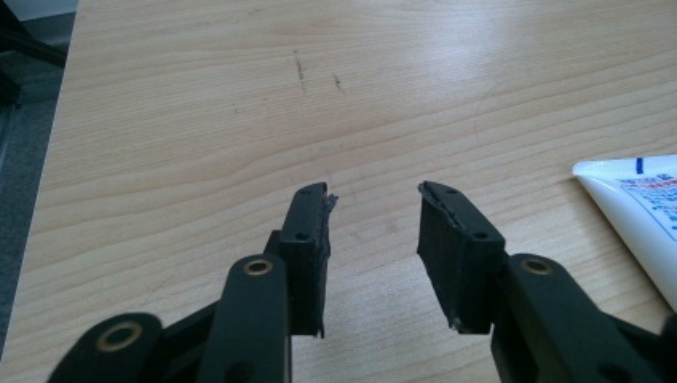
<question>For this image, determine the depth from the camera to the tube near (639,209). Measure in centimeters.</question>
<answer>Its depth is about 14.2 cm.</answer>
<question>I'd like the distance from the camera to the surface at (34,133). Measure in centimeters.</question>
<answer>Somewhere near 110.2 cm.</answer>
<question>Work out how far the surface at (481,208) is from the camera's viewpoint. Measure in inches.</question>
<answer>The surface at (481,208) sits about 6.5 in away.</answer>
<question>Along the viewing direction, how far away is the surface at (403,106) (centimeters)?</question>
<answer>Looks like 20.1 cm.</answer>
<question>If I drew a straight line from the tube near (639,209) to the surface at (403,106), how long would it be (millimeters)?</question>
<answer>About 119 mm, straight-line.</answer>
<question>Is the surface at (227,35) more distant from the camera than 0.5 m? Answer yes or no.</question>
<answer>no</answer>
